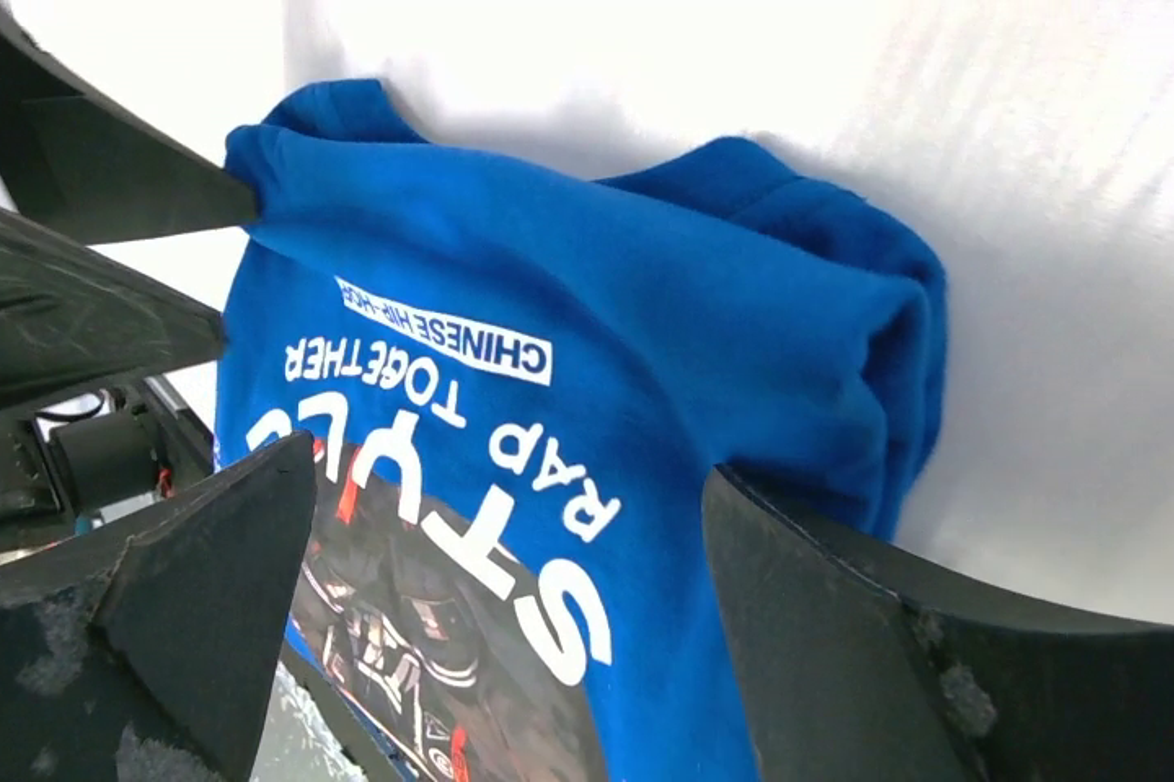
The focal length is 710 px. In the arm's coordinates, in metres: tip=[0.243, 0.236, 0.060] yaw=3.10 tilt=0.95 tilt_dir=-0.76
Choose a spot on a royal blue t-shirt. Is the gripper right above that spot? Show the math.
Royal blue t-shirt: pixel (537, 338)
Going straight down, the gripper lands at: (575, 444)
Offset right in the image ≈ -0.014 m
Offset up in the image ≈ 0.022 m
Image right, in the arm's axes = (cos(yaw), sin(yaw)) = (cos(3.10), sin(3.10)) = (-0.999, 0.042)
Image up, in the arm's axes = (-sin(yaw), cos(yaw)) = (-0.042, -0.999)
Move = offset right × image right + offset up × image up = -0.014 × (-0.999, 0.042) + 0.022 × (-0.042, -0.999) = (0.013, -0.023) m
Goal = tip + move = (0.243, 0.236) + (0.013, -0.023) = (0.256, 0.213) m
Distance to move = √(0.013² + (-0.023)²) = 0.026 m
Lined up (within 0.02 m)? 0.026 ≥ 0.02, so no
